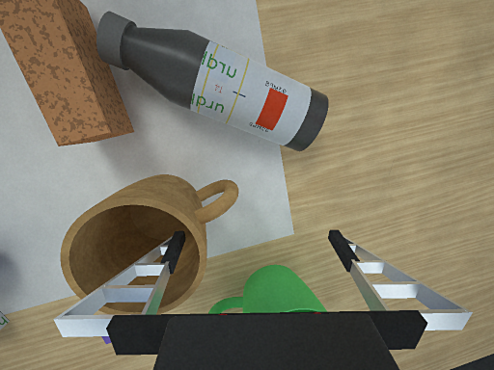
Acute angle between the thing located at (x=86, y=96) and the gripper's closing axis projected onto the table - 76°
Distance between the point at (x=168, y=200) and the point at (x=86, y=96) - 81 millimeters
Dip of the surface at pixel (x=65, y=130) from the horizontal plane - 0°
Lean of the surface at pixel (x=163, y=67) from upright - 63°
